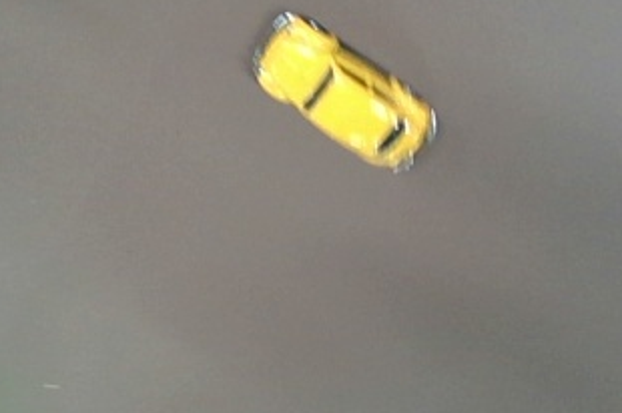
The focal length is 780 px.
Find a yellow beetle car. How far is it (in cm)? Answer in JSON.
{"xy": [358, 103], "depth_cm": 43.2}
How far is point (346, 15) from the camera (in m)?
0.451
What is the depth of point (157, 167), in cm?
50.6
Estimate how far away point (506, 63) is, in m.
0.448
